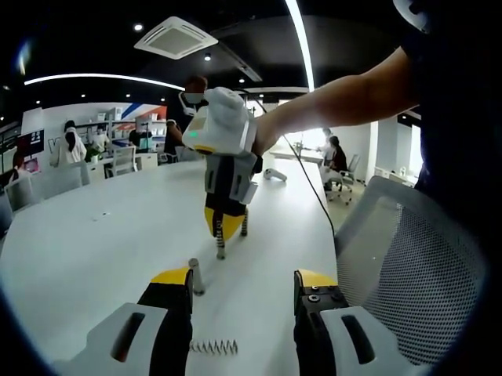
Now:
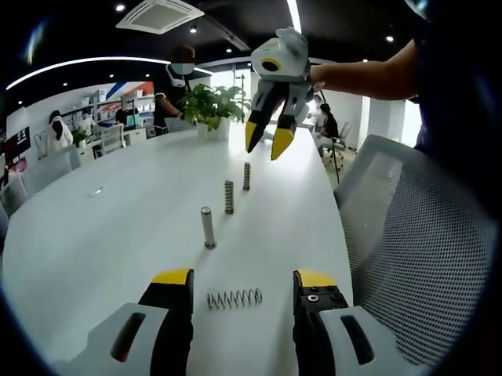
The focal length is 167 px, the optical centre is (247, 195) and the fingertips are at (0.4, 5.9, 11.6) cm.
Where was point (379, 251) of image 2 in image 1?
[375, 291]
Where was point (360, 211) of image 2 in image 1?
[359, 255]
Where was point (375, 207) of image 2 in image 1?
[374, 251]
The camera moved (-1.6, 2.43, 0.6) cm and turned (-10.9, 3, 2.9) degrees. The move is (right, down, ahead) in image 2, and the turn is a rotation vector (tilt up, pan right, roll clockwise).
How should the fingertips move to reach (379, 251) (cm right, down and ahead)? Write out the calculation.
Same point in image 1: (375, 291)
Lens distortion: too large to triangulate
Depth ≈ 17.7 cm
Right of the camera ≈ 19.4 cm
Down from the camera ≈ 8.2 cm
From the fingertips = (right, down, depth) - fingertips = (19.4, 8.2, 17.7) - (0.4, 5.9, 11.6) = (19.0, 2.3, 6.1) cm
Would closing now pinch that exact spot? no
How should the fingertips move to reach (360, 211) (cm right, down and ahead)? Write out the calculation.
Same point in image 1: (359, 255)
Lens distortion: too large to triangulate
Depth ≈ 25.4 cm
Right of the camera ≈ 20.8 cm
Down from the camera ≈ 3.1 cm
From the fingertips = (right, down, depth) - fingertips = (20.8, 3.1, 25.4) - (0.4, 5.9, 11.6) = (20.4, -2.8, 13.8) cm
Would closing now pinch that exact spot? no
